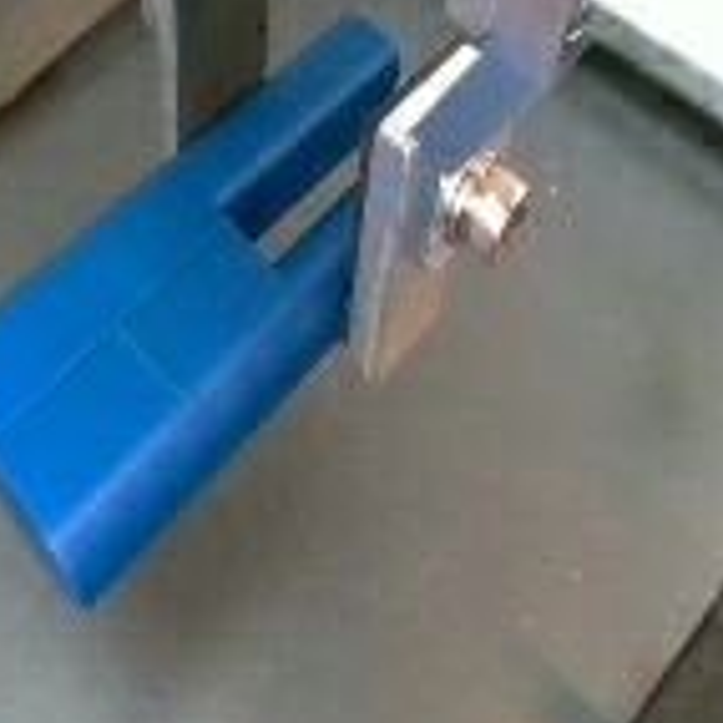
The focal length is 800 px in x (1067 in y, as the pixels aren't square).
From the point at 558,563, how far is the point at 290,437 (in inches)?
2.65

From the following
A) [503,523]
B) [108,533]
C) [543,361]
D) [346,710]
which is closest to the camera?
[108,533]

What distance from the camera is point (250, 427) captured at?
136 mm

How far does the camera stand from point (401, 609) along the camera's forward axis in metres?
0.183

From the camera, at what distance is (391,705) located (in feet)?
0.568

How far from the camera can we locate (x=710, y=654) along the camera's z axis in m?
0.156

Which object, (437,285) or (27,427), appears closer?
(27,427)

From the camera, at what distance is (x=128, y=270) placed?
5.43 inches

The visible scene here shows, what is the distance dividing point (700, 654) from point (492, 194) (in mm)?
81

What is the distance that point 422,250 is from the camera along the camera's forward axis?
0.427 feet

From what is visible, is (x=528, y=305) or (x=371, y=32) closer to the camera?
(x=371, y=32)

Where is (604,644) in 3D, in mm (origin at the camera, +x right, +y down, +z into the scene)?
(54, 48, 186)

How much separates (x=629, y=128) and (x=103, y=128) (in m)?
0.162

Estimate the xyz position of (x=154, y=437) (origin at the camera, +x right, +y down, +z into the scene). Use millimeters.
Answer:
(-33, 9, 124)

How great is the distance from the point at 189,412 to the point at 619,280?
0.483 feet

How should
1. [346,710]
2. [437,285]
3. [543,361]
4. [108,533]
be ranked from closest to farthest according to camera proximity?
[108,533] < [437,285] < [346,710] < [543,361]

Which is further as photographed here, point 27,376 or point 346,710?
point 346,710

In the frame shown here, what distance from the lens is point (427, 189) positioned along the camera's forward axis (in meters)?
0.122

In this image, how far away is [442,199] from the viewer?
124mm

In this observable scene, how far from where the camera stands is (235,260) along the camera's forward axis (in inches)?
5.62

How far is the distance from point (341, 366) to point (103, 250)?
0.268 ft

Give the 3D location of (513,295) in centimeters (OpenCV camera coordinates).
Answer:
(4.1, -1.3, 22.6)

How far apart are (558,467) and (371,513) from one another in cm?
4.8
